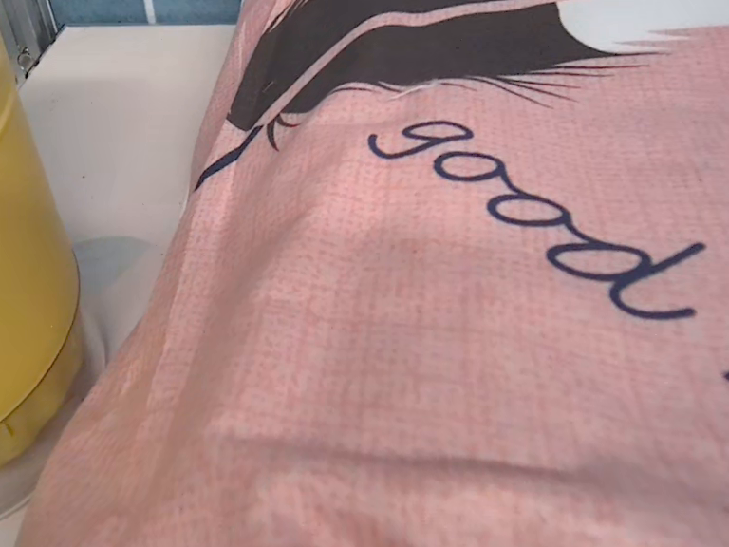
please estimate depth for the surface at (3, 280)
A. 9 inches
B. 6 inches
-> B
please estimate depth for the surface at (690, 337)
A. 8 inches
B. 11 inches
C. 5 inches
-> C
please estimate depth for the surface at (662, 125)
A. 7 inches
B. 11 inches
-> A
